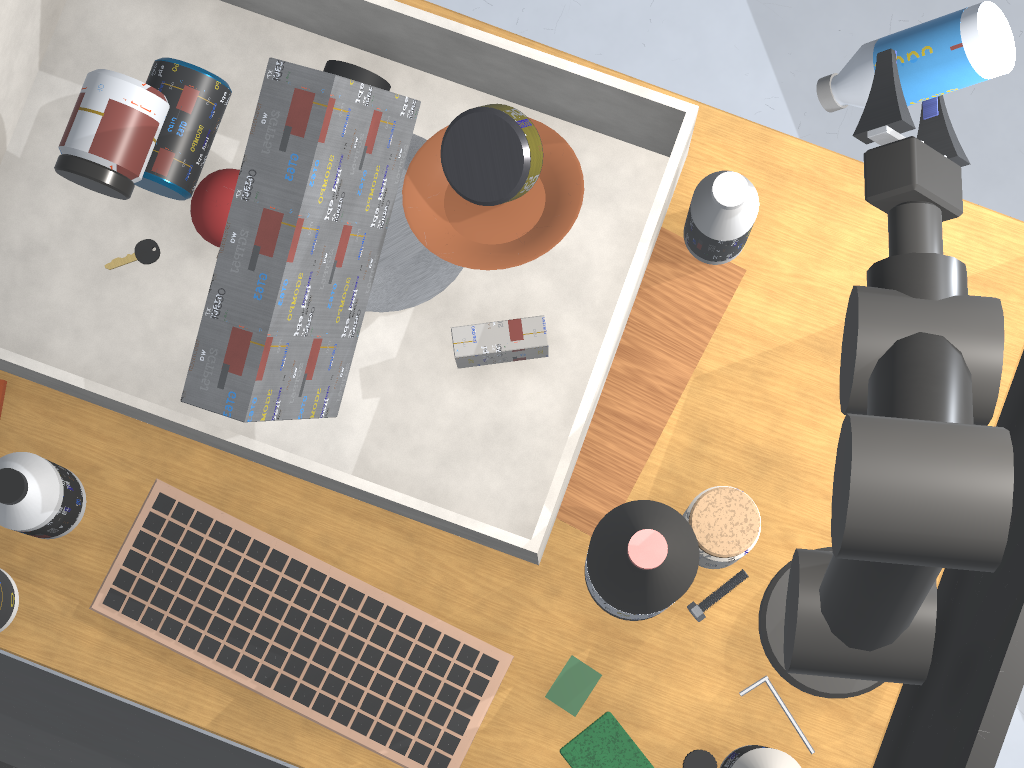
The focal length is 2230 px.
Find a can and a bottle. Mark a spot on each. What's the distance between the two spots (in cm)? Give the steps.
Can: at (491, 154), depth ≈ 189.4 cm
Bottle: at (929, 58), depth ≈ 175.5 cm
Gap in the image plane ≈ 35.1 cm
Depth gap = 189.4 − 175.5 = 13.9 cm
Straight-line distance = √(gap in the image plane² + depth gap²) = √(35.1² + 13.9²) = 37.8 cm
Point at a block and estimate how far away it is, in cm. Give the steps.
Location: (573, 686)
Edge pixels: (560, 706), (587, 665)
Size in the image = √((587 − 560)² + (706 − 665)²) = 49 px
True size ≈ 4.2 cm
Distance = focal length × true size / size in the image = 2230 × 4.2 / 49 = 191.1 cm
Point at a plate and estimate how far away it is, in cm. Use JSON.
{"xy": [496, 225], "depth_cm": 192.8}
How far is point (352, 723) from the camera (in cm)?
196.3
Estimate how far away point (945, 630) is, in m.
1.967
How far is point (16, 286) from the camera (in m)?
2.037
